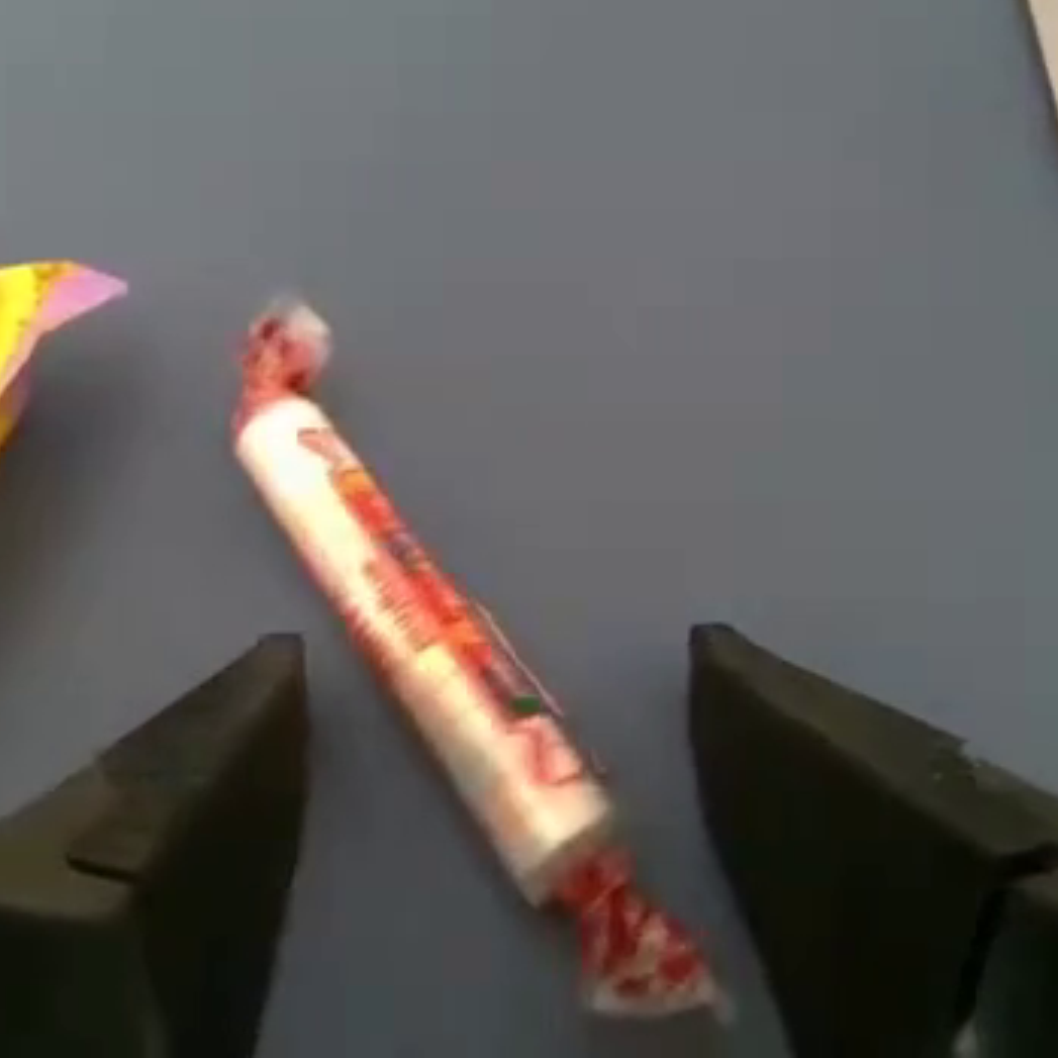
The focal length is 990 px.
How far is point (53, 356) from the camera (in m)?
0.139
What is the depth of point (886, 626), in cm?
11.2
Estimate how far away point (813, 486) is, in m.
0.121
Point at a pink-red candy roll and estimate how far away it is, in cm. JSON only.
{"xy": [471, 695], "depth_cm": 10.2}
